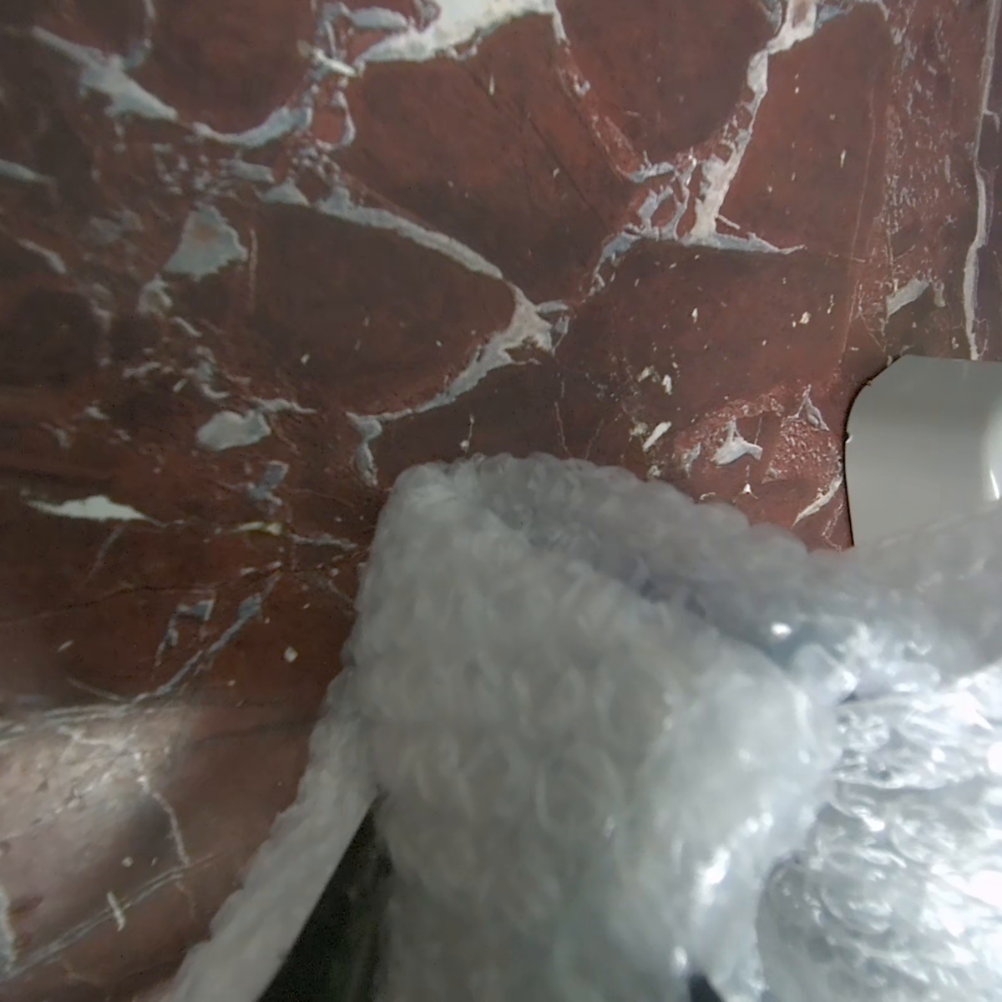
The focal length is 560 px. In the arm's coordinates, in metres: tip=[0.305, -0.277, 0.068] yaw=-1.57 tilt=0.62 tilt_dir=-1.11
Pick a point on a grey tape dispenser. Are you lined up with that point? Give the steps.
Grey tape dispenser: at (933, 442)
Going straight down, the gripper lands at: (372, 682)
Gap right in the picture ≈ 0.200 m
Gap up in the picture ≈ 0.045 m
Picture right, in the arm's axes = (cos(yaw), sin(yaw)) = (cos(-1.57), sin(-1.57)) = (0.001, -1.000)
Picture up, in the arm's axes = (-sin(yaw), cos(yaw)) = (1.000, 0.001)
Move = gap right × picture right + gap up × picture up = 0.200 × (0.001, -1.000) + 0.045 × (1.000, 0.001) = (0.045, -0.200) m
Target = tip + move = (0.305, -0.277) + (0.045, -0.200) = (0.350, -0.477) m
Length of the move = √(0.045² + (-0.200)²) = 0.205 m
Lined up (within 0.02 m)? 0.205 ≥ 0.02, so no
